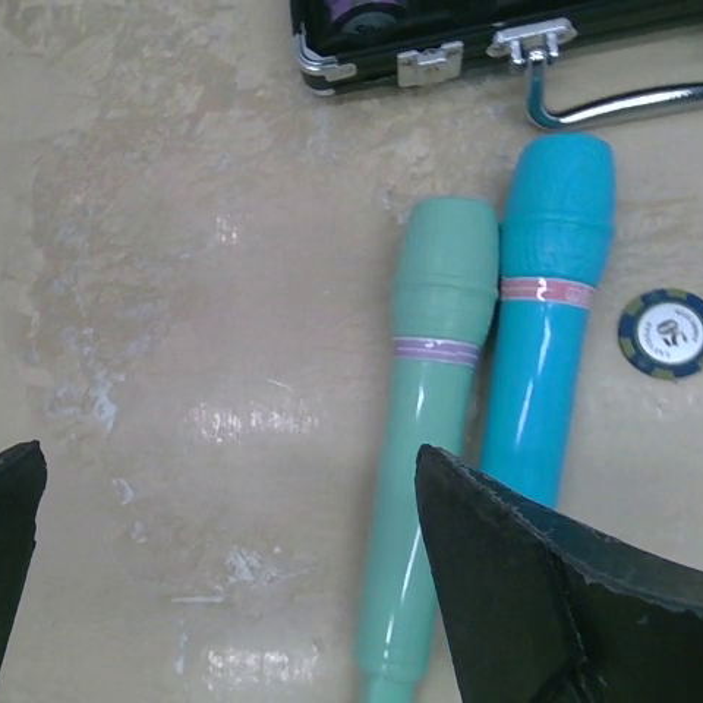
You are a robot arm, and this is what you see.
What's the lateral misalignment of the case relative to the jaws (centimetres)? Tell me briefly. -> From here, 5.7 cm to the right.
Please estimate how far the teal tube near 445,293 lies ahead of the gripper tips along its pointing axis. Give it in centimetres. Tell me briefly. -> 10.8 cm.
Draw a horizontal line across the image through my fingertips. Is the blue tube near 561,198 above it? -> Yes.
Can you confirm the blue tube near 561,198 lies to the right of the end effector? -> Yes
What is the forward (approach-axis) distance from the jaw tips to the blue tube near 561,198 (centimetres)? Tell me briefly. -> Still 13.2 cm.
